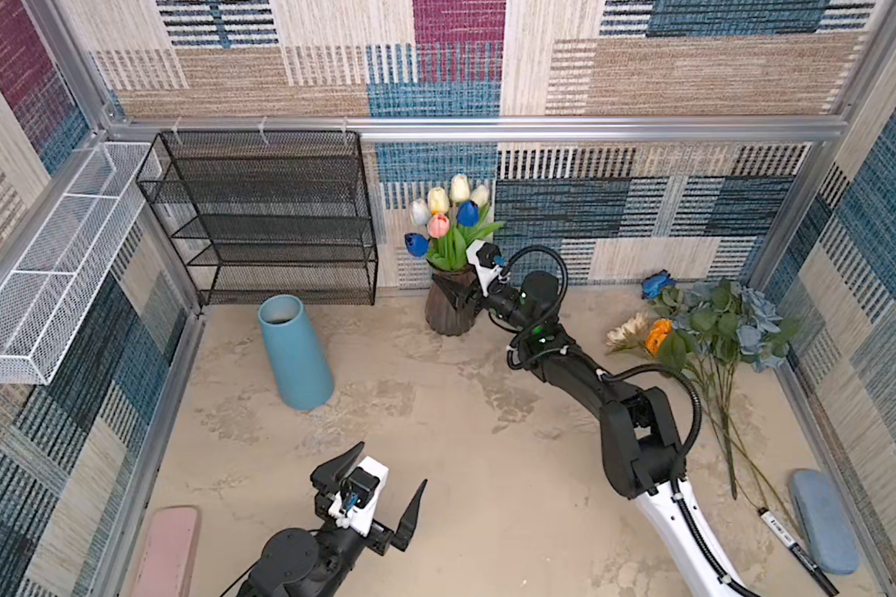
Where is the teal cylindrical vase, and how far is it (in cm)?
(298, 360), 96.6 cm
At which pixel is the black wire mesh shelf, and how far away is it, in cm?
(252, 218), 113.0 cm
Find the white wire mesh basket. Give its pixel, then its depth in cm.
(102, 202), 89.5 cm
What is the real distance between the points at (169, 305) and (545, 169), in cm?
79.0
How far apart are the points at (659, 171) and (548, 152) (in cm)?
21.6
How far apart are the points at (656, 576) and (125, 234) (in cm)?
92.4
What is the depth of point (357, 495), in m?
0.616
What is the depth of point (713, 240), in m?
1.212
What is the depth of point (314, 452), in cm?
99.6
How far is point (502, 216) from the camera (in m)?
1.149
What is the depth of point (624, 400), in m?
0.785
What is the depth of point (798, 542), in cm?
88.8
